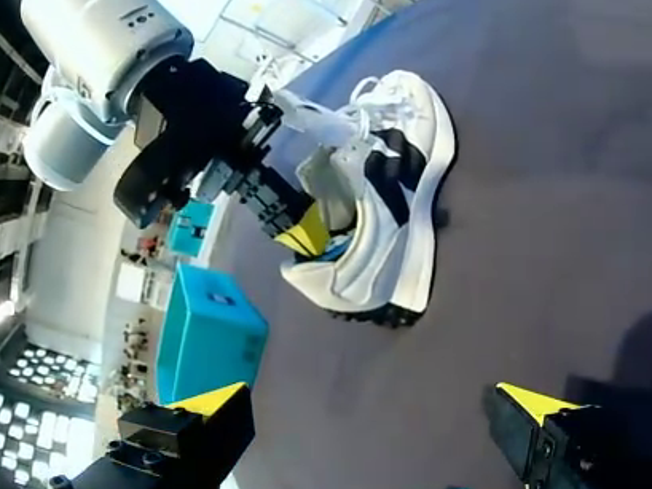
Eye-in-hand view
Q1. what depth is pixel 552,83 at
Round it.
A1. Maybe 23 cm.

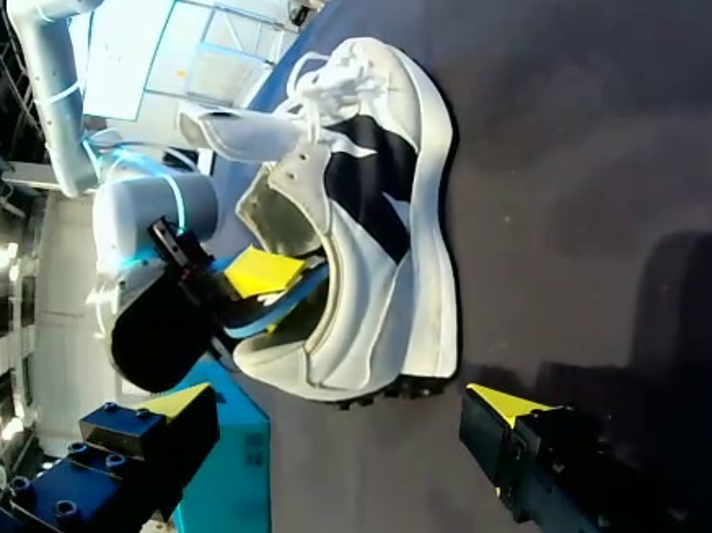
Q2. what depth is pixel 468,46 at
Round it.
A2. Maybe 21 cm.

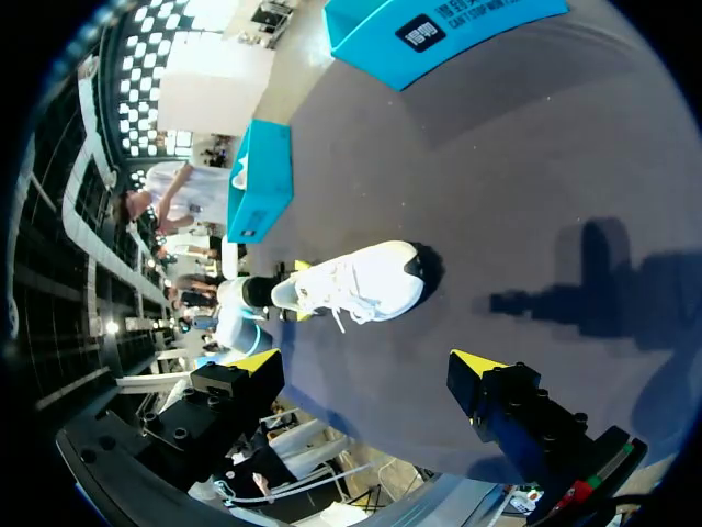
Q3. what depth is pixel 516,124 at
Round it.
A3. Maybe 18 cm.

